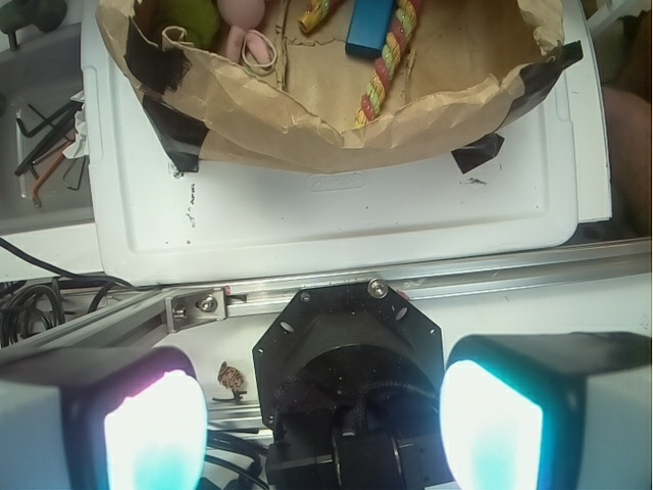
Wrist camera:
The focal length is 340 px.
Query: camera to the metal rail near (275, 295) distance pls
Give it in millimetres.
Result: 304 millimetres
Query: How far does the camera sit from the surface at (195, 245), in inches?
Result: 12.0 inches
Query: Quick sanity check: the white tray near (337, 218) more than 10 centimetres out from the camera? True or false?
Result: True
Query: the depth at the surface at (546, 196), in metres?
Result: 0.295 metres
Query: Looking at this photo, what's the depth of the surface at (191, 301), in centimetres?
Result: 29.2 centimetres
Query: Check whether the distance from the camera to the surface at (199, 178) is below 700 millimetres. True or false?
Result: True
